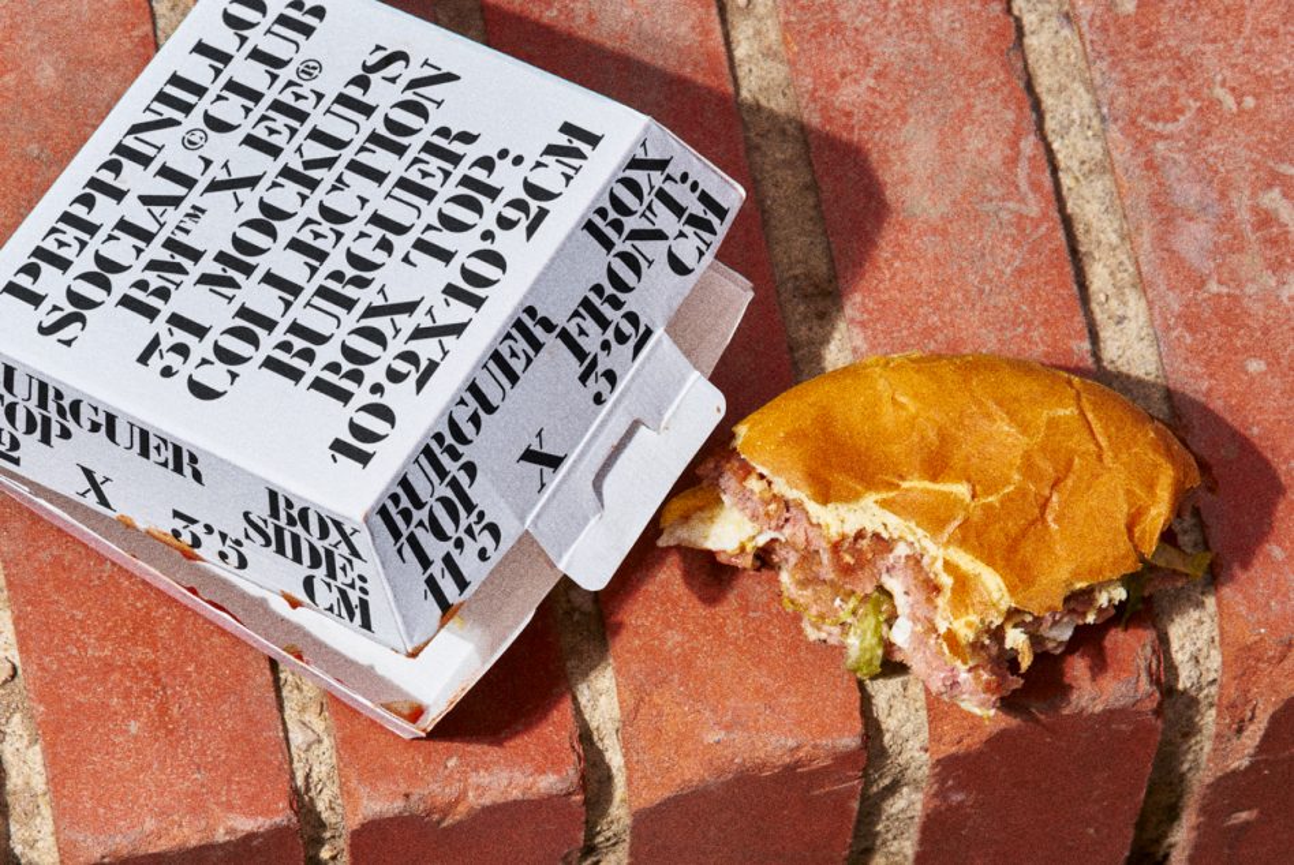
distance camera the meat patty seen at x=907, y=584 -> 0.498 m
Estimate depth: the half-eaten burger seen at x=947, y=510. -> 0.487 m
Would the lettuce leaf seen at x=867, y=635 be more than 1 m from the camera in this shot? -> no
How far is the meat patty seen at x=907, y=584 from the half-eaten burger seen at x=947, y=510? -> 0.021 m
Estimate the distance from the camera to point x=578, y=431. -> 0.494 m
